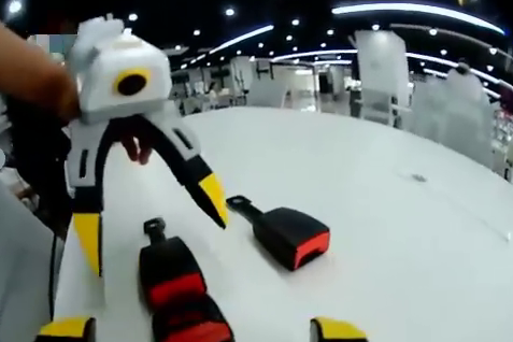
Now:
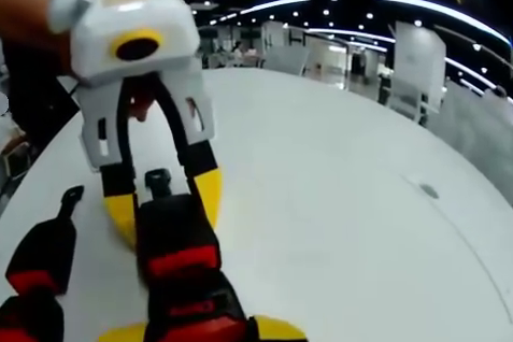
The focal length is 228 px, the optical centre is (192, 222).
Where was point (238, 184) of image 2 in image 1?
[295, 199]
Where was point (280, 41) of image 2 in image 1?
[249, 75]
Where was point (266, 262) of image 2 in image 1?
[342, 240]
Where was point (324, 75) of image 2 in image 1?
[295, 101]
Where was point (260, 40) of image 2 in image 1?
[230, 77]
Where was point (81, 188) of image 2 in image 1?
[160, 219]
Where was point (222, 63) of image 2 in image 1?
[198, 107]
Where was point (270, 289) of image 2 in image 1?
[353, 253]
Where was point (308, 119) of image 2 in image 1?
[312, 145]
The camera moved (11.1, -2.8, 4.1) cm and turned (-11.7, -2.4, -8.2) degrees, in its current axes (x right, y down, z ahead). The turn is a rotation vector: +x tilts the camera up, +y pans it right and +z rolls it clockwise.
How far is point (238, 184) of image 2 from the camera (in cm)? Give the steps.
In image 1: (295, 199)
Lens distortion: too large to triangulate
Estimated depth ≈ 22.9 cm
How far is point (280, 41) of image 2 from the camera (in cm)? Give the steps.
In image 1: (249, 75)
Lens distortion: too large to triangulate
Estimated depth ≈ 398.2 cm
